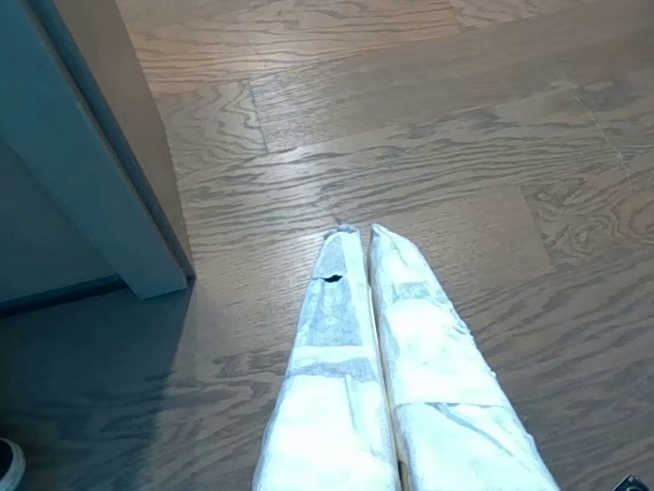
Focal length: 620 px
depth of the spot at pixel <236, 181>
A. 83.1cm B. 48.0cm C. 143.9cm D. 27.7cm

A

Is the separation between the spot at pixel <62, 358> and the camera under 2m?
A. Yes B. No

A

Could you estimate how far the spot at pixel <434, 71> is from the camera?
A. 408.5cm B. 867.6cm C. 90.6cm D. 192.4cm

C

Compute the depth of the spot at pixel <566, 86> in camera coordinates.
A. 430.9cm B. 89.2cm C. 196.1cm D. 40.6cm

B

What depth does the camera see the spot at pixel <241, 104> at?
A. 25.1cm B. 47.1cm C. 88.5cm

C

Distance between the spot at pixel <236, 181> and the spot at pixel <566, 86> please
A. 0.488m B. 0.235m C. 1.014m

A

